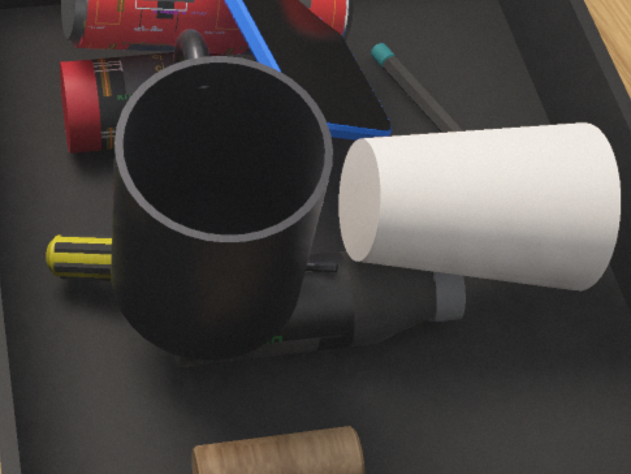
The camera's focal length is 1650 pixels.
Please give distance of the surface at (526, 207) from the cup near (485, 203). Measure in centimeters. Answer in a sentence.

Going straight from the surface at (526, 207) to the cup near (485, 203) covers 1.8 cm.

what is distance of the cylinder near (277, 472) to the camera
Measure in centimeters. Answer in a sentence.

From where the picture was taken, the cylinder near (277, 472) is about 66.6 cm away.

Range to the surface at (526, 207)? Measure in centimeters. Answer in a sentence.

The estimated depth of the surface at (526, 207) from the camera is 69.0 cm.

